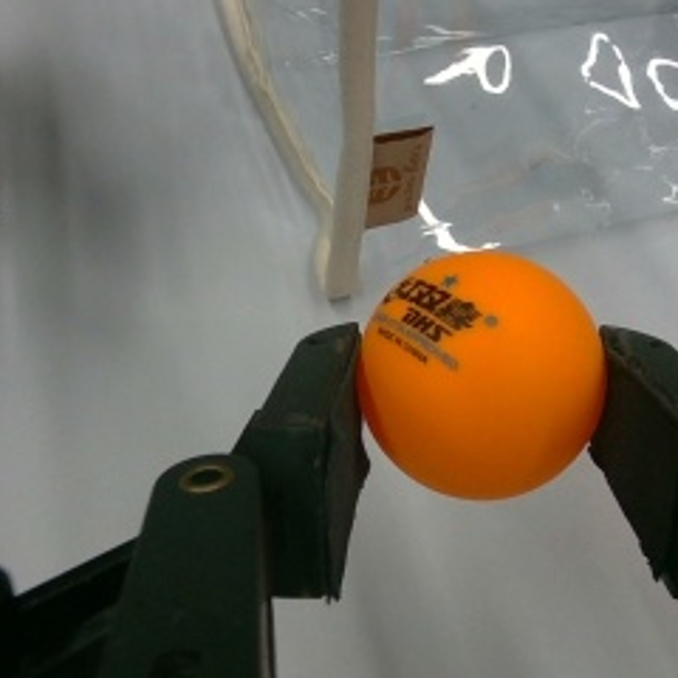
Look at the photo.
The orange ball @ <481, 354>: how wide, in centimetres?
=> about 3.2 centimetres
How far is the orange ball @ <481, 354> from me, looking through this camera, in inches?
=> about 2.8 inches
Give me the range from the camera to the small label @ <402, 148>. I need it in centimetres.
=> about 15.2 centimetres
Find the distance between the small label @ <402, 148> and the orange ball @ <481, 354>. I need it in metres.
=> about 0.097 metres
